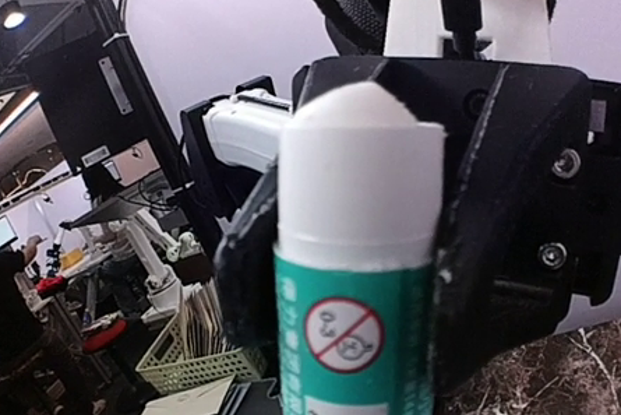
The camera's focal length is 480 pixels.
the envelope located at column 201, row 403 is the destination; in depth from the camera, the white cylinder located at column 359, row 180 goes farther
If the white cylinder located at column 359, row 180 were picked up and set down at the envelope located at column 201, row 403, it would have traveled across the image to the left.
Sliding the envelope located at column 201, row 403 over to the white cylinder located at column 359, row 180 would move it in the image in this vertical direction: up.
